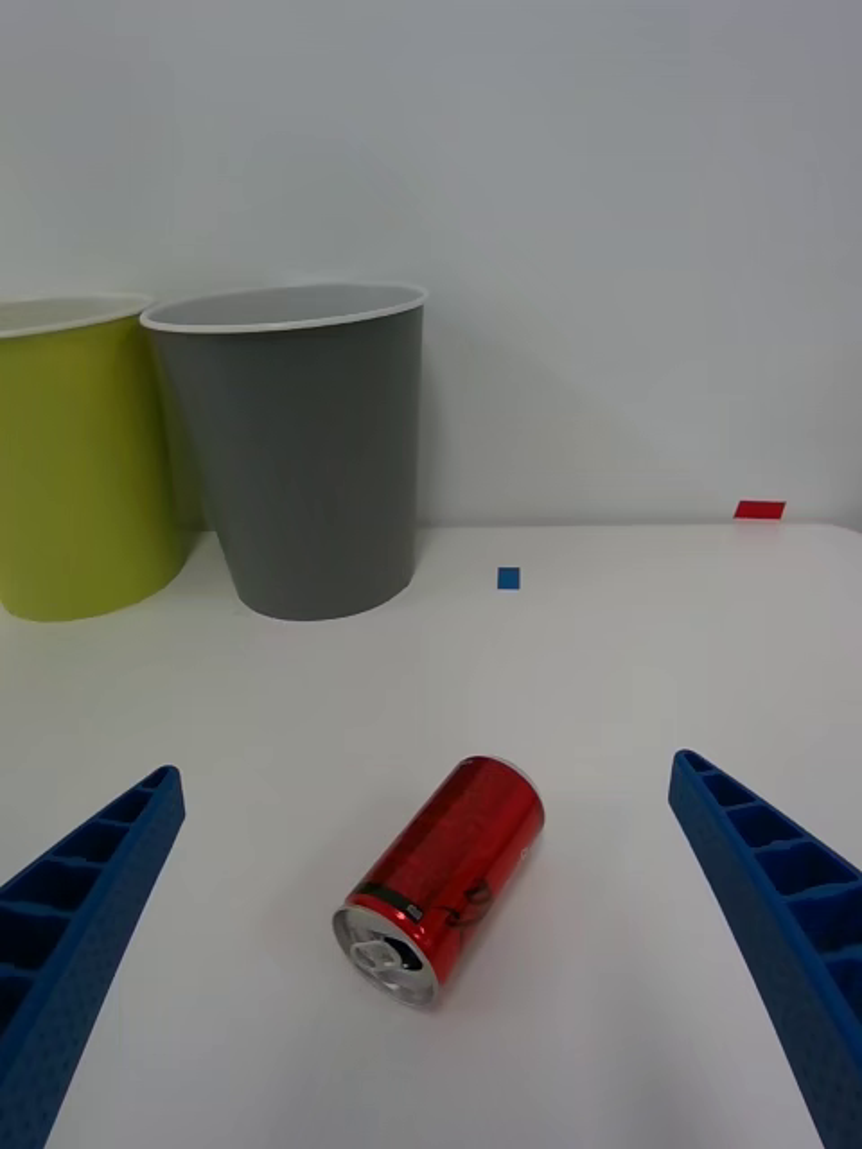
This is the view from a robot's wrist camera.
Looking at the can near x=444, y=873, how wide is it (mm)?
49 millimeters
